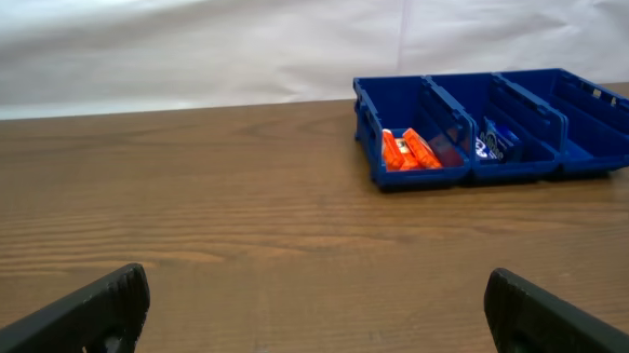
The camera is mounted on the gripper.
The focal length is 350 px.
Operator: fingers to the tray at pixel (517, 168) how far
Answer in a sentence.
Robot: The straight-line distance between the gripper tips and the tray at pixel (517, 168) is 35.9 cm.
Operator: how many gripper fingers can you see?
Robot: there are two of them.
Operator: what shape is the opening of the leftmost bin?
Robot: roughly rectangular
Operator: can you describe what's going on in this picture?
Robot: a wooden table has a row of blue plastic bins near its far right side, with a few small packaged items inside them. a white sheet hangs behind the table. two dark gripper fingers poke in from the bottom corners, and they aren't holding anything.
